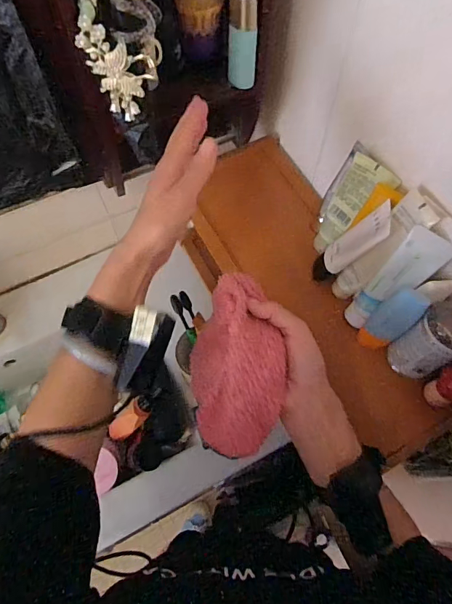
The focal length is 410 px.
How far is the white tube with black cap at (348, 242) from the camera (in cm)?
50.7
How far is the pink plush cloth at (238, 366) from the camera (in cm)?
38.8
